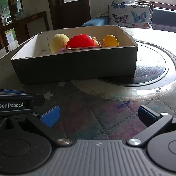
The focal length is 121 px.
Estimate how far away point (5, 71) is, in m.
0.339
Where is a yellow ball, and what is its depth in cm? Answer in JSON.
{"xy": [59, 42], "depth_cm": 24.7}
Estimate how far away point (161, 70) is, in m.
0.274
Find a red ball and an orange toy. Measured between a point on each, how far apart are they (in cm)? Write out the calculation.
Red ball: pixel (81, 41), depth ~ 24.0 cm
Orange toy: pixel (110, 40), depth ~ 26.2 cm
Gap across the image ~ 6.3 cm
Depth gap = 26.2 - 24.0 = 2.2 cm
Distance = sqrt(gap across the image**2 + depth gap**2) = sqrt(6.3**2 + 2.2**2) = 6.7 cm
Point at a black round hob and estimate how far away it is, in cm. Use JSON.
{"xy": [147, 68], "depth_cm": 28.7}
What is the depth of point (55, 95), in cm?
23.3
